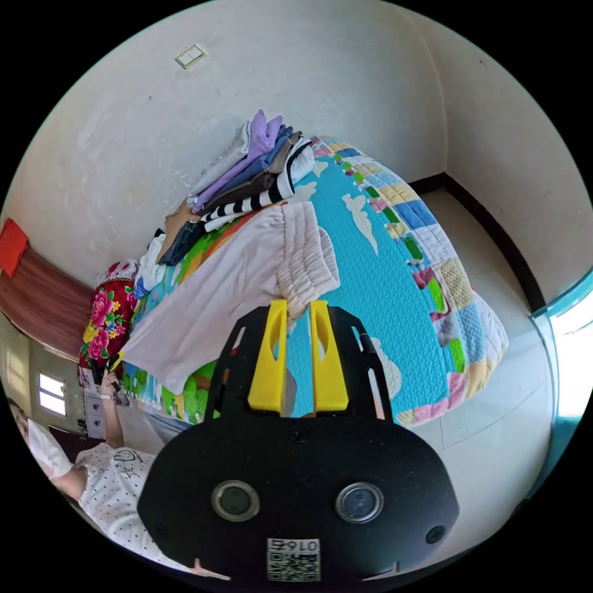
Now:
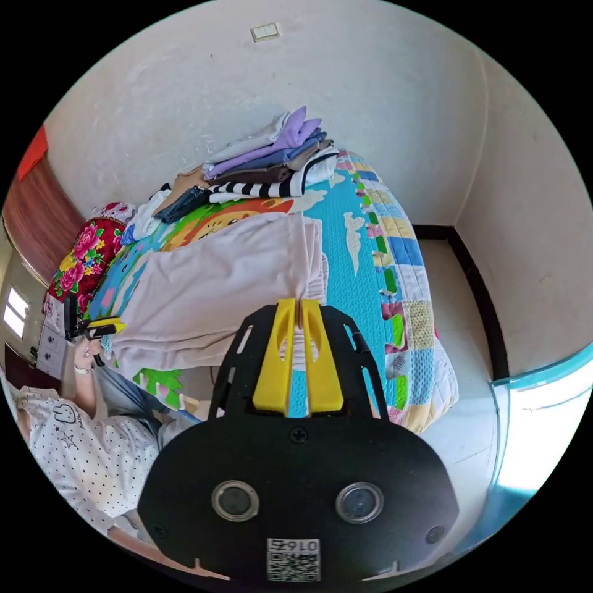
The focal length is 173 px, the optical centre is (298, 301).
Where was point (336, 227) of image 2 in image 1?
[340, 213]
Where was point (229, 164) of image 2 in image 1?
[212, 190]
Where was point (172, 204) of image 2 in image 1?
[171, 245]
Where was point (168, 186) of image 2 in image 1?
[161, 231]
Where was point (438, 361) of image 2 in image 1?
[482, 313]
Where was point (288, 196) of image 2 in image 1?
[280, 199]
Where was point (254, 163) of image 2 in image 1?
[235, 180]
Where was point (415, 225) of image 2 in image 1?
[411, 184]
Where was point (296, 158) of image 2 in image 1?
[274, 161]
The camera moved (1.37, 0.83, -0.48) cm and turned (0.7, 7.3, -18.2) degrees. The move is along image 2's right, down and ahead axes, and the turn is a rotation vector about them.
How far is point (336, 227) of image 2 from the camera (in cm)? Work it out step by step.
Match in image 1: (340, 213)
Lens distortion: too large to triangulate
Estimated depth: about 31.0 cm
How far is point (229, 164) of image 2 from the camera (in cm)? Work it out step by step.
Match in image 1: (212, 190)
Lens distortion: too large to triangulate
Estimated depth: about 40.9 cm
